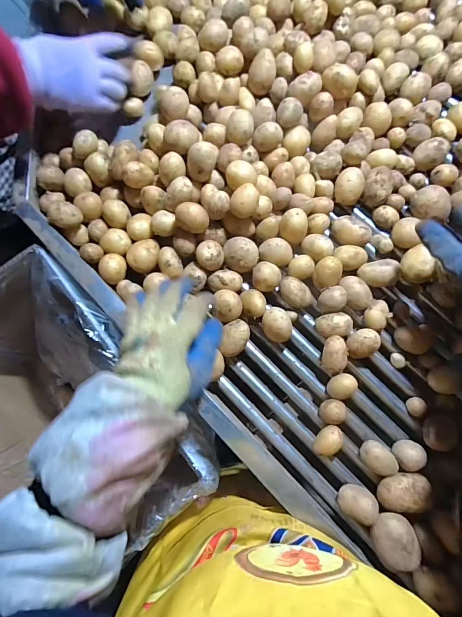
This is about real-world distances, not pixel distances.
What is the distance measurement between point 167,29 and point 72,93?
0.852 feet

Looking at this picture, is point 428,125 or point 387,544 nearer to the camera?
point 387,544

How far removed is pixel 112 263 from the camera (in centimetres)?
47.3

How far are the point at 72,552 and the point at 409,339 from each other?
45.1cm

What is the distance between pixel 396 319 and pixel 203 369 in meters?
0.311

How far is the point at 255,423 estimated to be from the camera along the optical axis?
1.532 ft

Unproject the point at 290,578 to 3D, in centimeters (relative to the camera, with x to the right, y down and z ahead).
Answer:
(3.8, 17.3, 21.2)

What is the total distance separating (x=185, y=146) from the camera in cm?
48.5

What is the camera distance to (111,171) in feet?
1.668

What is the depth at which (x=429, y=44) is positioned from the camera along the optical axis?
1.853ft

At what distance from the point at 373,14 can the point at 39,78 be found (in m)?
0.575

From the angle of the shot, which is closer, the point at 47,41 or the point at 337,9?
the point at 47,41

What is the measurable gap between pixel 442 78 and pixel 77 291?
2.259ft

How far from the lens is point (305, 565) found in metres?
0.228

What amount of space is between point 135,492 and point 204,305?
0.200 m

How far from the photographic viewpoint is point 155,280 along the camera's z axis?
1.535 feet

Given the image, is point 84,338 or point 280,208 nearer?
point 84,338

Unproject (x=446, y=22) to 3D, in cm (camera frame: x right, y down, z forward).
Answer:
(37.3, -49.5, 57.3)

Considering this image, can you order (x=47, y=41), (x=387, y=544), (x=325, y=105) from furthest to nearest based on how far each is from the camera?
(x=325, y=105), (x=47, y=41), (x=387, y=544)

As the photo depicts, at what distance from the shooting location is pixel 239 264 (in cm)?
48.4

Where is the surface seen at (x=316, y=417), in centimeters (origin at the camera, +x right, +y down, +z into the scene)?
(12.1, 15.5, 47.0)

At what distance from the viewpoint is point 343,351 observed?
1.486 feet

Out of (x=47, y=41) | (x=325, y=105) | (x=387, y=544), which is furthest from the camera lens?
(x=325, y=105)
